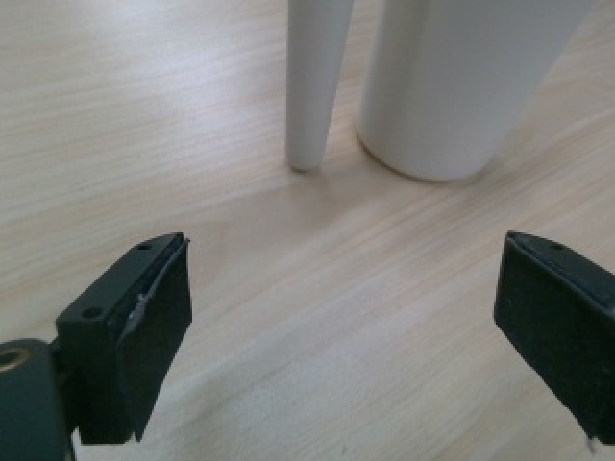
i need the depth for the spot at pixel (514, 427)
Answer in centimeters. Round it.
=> 14 centimeters
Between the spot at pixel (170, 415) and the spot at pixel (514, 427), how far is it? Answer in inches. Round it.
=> 4 inches
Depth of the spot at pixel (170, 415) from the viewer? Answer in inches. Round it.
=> 5 inches
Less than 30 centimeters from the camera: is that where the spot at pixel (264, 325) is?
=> yes
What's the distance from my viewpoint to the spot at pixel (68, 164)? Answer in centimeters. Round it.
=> 18 centimeters
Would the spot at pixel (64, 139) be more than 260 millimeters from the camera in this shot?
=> no
